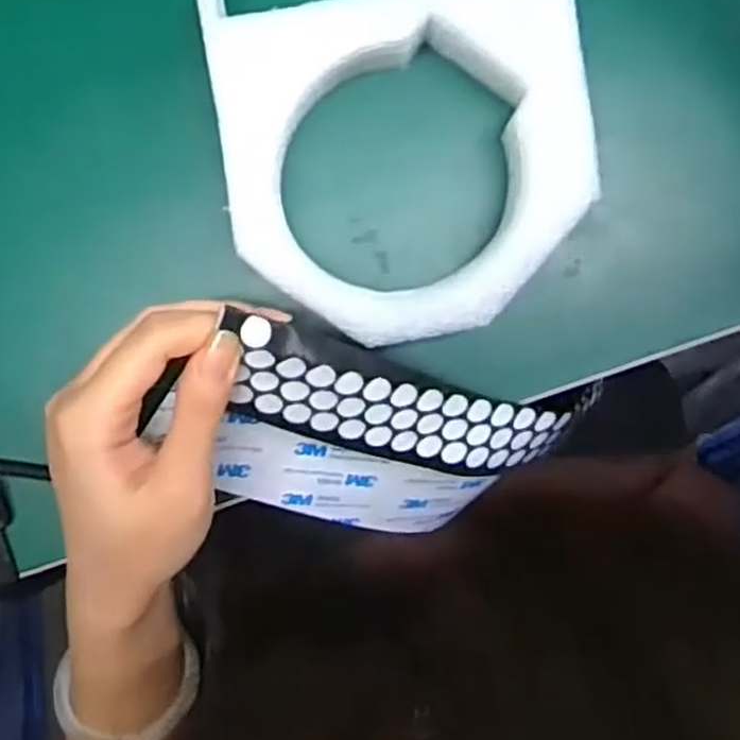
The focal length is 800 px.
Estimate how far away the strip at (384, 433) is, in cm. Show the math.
Edges: (218, 321), (594, 403)
True span ≈ 14.6 cm
Apparent span = √((594 − 218)² + (403 − 321)²) = 385 px
Depth = focal length × true span ÷ apparent span = 800 × 14.6 ÷ 385 = 30.3 cm
